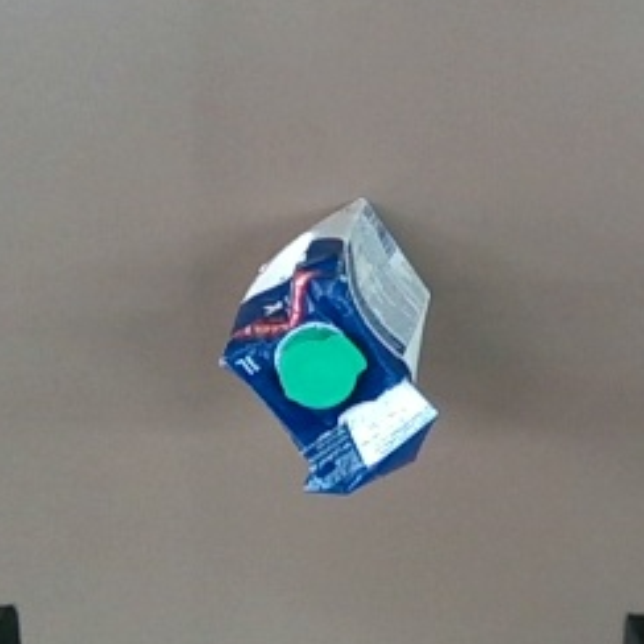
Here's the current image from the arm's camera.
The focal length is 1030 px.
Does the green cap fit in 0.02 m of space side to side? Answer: no
